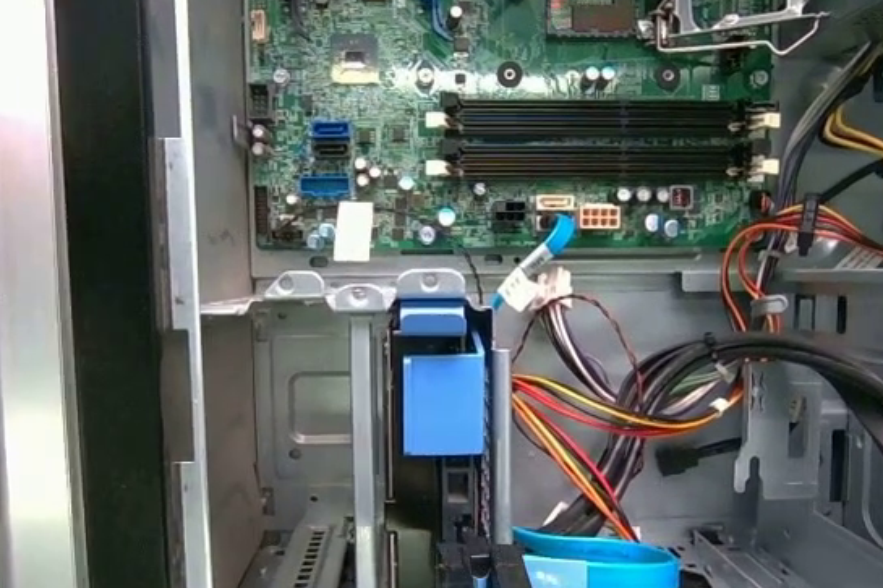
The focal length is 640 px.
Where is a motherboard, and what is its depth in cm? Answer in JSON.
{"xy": [472, 83], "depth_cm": 29.6}
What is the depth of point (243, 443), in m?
0.29
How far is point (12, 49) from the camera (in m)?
0.30
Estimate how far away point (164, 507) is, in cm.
14.9
